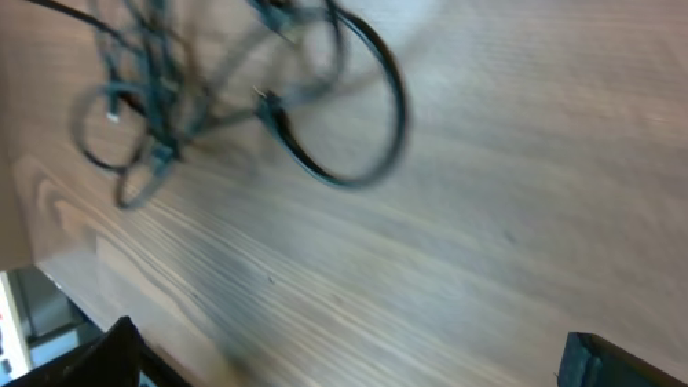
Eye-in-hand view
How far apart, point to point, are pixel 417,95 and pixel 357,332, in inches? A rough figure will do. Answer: 6 inches
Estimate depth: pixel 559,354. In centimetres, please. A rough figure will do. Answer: 20 centimetres
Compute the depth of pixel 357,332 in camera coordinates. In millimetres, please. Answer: 289 millimetres
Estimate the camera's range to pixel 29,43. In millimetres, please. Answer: 543 millimetres
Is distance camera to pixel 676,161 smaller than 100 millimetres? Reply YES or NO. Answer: NO
